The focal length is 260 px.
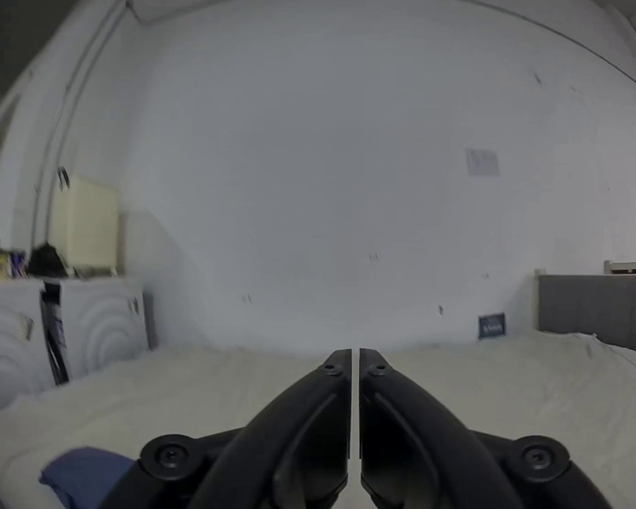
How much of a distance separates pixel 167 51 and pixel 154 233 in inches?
59.40

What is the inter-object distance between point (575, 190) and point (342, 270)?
169.3 cm

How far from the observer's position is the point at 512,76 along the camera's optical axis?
46.39 inches

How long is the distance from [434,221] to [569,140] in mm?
1375

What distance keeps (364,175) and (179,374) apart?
1.22 meters

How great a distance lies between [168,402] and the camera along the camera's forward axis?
61.6cm

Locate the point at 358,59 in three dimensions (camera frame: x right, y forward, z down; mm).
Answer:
(211, 1276, -1203)

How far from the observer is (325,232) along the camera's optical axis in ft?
4.10

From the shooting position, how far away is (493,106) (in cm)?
119.2

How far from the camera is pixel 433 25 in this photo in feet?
4.10

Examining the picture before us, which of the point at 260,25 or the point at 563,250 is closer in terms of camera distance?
the point at 563,250

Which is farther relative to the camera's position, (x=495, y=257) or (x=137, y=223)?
(x=137, y=223)

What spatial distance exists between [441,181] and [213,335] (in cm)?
146.2

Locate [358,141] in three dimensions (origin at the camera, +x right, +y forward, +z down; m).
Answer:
(0.205, 1.255, -0.595)

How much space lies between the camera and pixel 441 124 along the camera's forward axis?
1.22m

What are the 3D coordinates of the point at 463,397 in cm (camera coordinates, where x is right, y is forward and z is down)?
(40.9, 59.8, 43.1)

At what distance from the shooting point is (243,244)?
128.7 cm

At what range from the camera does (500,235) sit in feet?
3.82

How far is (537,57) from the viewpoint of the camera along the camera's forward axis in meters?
1.15

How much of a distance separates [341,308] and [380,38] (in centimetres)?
171.5

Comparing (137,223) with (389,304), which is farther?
(137,223)
